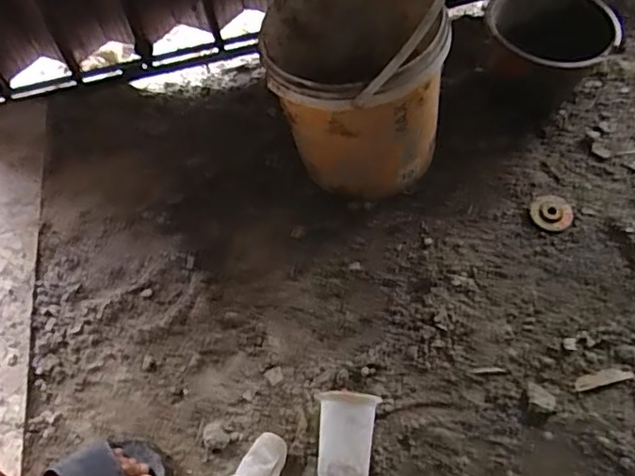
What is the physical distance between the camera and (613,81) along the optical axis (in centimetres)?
127.4

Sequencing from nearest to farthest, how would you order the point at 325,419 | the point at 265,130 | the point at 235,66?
the point at 325,419 → the point at 265,130 → the point at 235,66

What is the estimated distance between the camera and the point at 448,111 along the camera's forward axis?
1.227 metres

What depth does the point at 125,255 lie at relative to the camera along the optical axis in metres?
1.077

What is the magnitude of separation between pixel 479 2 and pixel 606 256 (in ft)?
2.478

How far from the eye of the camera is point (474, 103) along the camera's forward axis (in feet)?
4.008

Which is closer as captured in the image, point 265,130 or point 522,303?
point 522,303

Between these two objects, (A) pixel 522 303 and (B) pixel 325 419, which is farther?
(A) pixel 522 303

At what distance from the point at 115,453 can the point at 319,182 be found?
0.575 metres

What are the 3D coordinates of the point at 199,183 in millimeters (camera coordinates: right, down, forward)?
(-232, -107, 1168)

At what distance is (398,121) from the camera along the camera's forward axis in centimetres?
94.2

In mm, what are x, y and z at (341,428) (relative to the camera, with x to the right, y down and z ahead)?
(32, 257, 825)

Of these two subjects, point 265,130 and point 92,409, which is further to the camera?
point 265,130

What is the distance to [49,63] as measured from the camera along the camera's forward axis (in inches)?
55.78

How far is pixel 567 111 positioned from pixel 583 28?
163 millimetres

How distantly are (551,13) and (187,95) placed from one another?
798 millimetres

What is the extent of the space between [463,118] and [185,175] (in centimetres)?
57.4

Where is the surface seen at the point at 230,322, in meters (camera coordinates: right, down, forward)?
(-0.145, 0.139, 1.000)

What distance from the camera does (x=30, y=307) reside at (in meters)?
1.027

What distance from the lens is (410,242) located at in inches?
42.10

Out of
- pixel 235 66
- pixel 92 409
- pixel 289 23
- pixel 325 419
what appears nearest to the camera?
pixel 325 419

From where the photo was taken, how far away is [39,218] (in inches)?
44.27

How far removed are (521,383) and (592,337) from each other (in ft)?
0.454
